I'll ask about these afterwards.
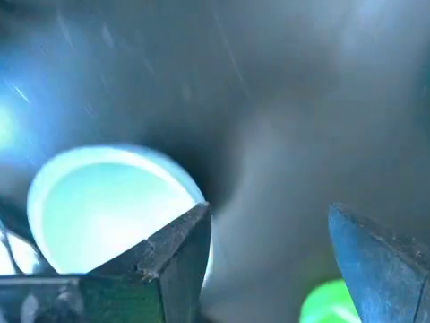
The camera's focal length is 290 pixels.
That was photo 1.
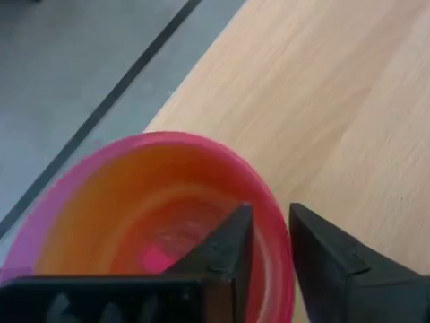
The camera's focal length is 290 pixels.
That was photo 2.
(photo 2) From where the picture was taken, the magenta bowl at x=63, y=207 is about 11.9 cm away.
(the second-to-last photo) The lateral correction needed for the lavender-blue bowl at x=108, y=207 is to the left.
